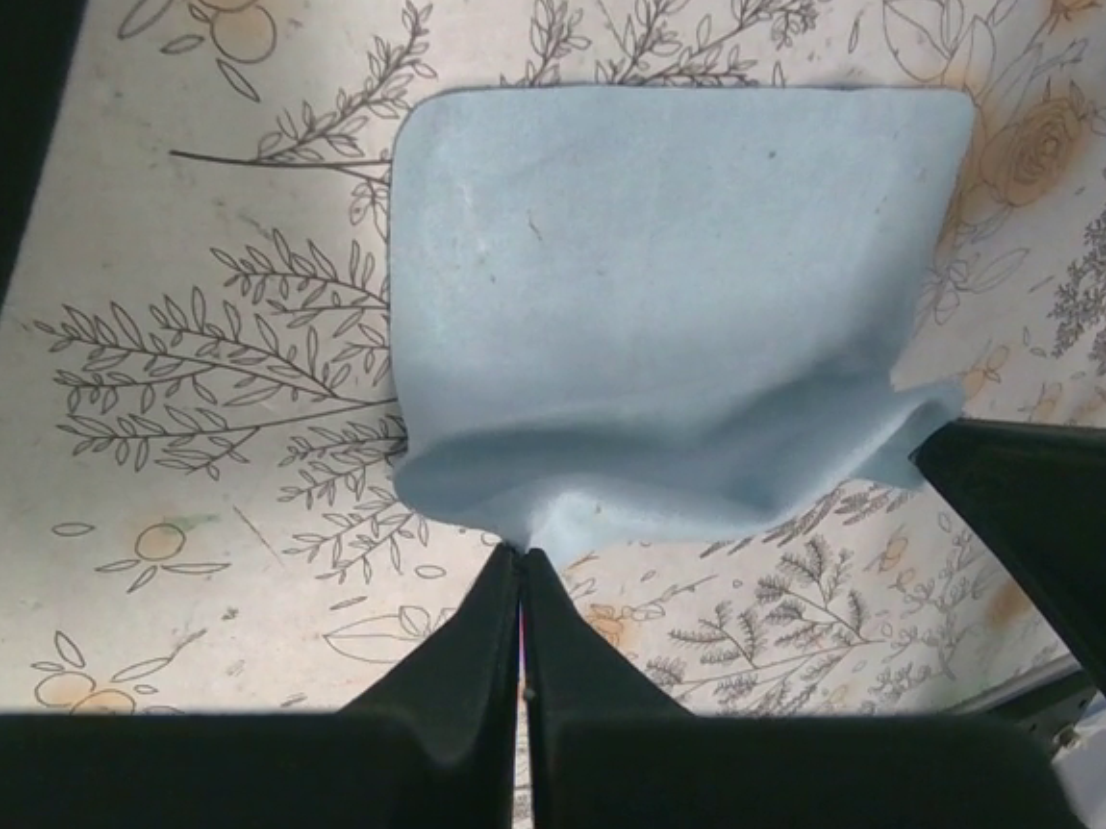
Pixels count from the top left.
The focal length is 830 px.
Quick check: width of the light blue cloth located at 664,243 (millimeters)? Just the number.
87
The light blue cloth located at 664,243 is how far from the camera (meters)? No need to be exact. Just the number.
0.17
